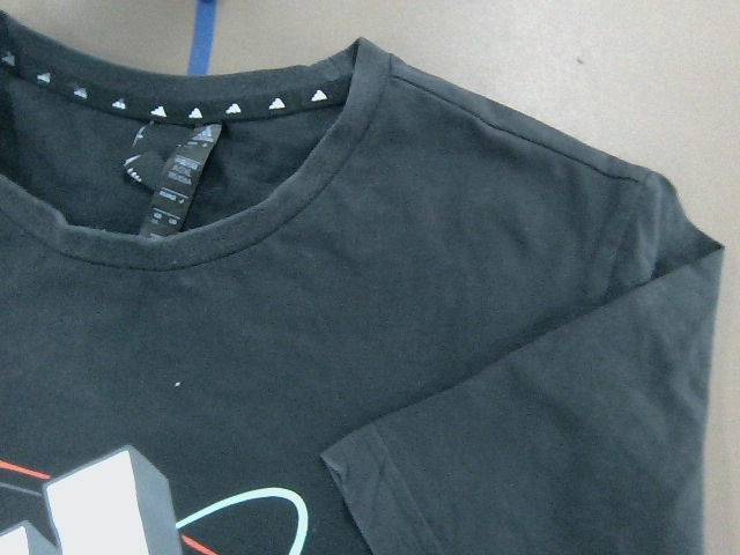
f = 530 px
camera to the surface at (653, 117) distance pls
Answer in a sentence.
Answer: The depth is 0.255 meters.
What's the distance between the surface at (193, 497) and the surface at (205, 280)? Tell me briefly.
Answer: Around 0.091 meters.
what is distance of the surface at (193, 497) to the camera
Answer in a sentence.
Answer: It's 0.217 meters away.
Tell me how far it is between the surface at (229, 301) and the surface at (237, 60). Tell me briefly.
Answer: Roughly 0.118 meters.
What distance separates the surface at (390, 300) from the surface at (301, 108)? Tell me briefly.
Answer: 0.099 meters
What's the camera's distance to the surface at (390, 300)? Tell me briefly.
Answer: Maybe 0.237 meters.
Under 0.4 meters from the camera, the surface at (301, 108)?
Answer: Yes.
